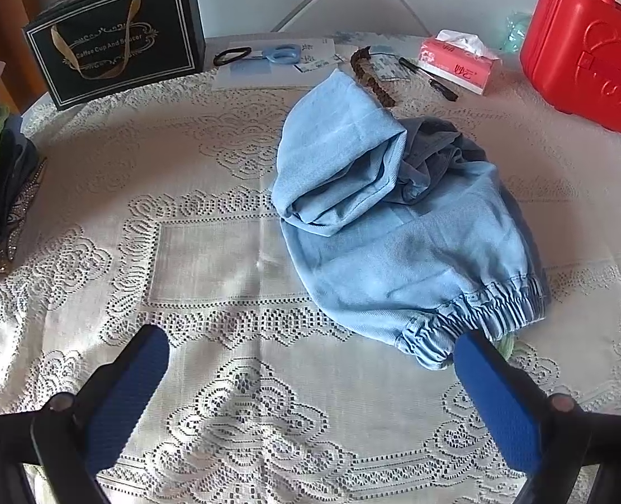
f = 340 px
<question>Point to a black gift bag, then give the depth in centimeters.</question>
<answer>(118, 31), 35.9 centimeters</answer>
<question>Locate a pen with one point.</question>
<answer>(426, 76)</answer>
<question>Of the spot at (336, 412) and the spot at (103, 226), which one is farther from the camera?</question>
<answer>The spot at (103, 226) is the more distant one.</answer>
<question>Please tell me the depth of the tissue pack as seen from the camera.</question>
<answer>Somewhere near 41.8 centimeters.</answer>
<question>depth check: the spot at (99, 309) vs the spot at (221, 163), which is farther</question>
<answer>Farther: the spot at (221, 163)</answer>
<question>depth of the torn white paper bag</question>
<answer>I'd need a view that shows the torn white paper bag, and this one doesn't.</answer>
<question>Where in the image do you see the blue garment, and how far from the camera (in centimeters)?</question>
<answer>(392, 232), 25.1 centimeters</answer>
